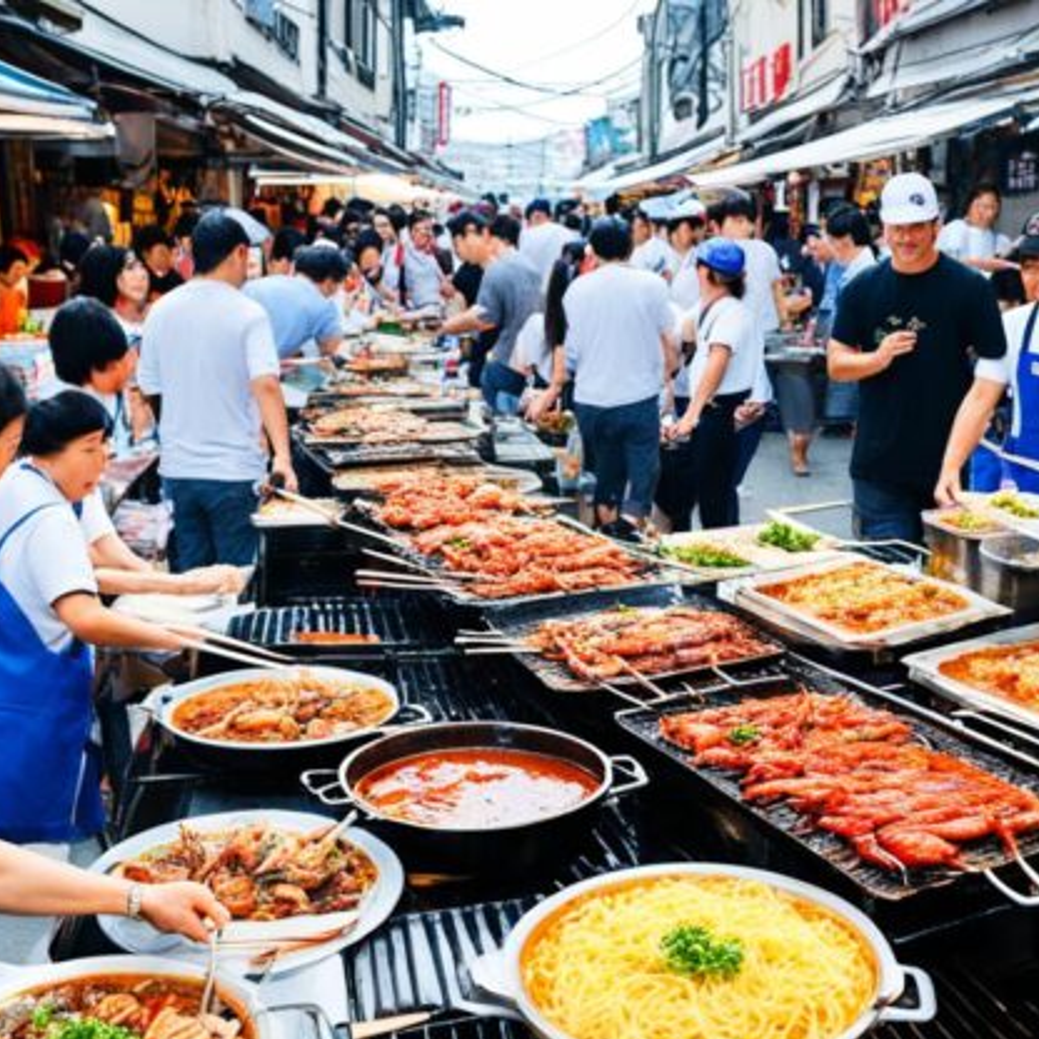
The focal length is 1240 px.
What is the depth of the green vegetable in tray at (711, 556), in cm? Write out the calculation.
Endpoints: (660, 553), (751, 563)
Physical span ≈ 38.5 cm
Span in the image = √((751 − 660)² + (563 − 553)²) = 92 px
Depth = focal length × physical span ÷ span in the image = 1240 × 38.5 ÷ 92 = 518.9 cm
